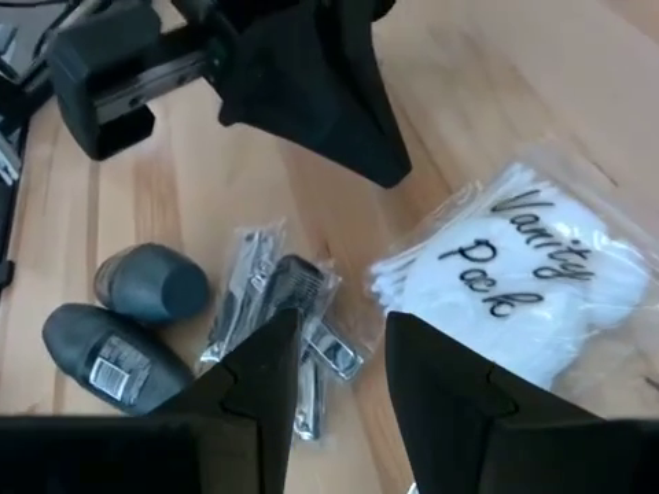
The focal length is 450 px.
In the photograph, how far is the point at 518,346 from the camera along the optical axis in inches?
6.07

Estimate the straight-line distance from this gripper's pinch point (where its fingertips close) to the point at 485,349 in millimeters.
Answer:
72

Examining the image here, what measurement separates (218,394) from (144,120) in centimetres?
14.7

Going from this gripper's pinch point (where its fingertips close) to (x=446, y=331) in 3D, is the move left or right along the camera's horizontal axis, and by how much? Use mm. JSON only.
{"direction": "right", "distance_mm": 40}

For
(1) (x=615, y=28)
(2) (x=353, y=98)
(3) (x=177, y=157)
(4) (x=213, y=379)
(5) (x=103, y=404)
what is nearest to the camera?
(4) (x=213, y=379)

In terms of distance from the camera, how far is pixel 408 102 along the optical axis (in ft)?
0.812

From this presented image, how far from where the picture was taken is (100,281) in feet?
0.882

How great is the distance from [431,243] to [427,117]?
0.085m

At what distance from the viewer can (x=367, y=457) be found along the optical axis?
0.602ft

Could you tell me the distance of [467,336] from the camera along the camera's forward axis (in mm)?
163

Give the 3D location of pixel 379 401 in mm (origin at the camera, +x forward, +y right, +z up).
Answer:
(191, 21, -65)

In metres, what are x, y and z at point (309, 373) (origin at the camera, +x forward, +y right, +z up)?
(0.195, -0.009, -0.055)

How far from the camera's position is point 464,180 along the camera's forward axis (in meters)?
0.212

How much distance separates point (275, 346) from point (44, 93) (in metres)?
0.614

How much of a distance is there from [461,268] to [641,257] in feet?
0.201

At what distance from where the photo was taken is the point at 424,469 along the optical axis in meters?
0.082

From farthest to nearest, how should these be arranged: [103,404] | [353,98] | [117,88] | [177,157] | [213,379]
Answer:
[177,157] > [103,404] > [353,98] > [117,88] > [213,379]

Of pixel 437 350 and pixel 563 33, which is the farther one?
pixel 563 33

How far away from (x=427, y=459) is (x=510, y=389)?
2.3 centimetres

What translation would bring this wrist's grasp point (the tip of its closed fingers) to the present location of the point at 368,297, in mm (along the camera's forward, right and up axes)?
(103, 15, -5)

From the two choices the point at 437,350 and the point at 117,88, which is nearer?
the point at 437,350

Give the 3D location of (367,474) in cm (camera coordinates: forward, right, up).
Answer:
(18.1, 1.5, -9.2)

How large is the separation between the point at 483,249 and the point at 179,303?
6.09 inches

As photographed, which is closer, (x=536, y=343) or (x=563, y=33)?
(x=536, y=343)

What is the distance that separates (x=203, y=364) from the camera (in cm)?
24.1

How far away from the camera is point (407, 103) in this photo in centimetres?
24.7

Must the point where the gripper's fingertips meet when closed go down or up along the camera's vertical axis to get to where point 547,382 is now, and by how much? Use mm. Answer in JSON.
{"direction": "down", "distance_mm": 26}
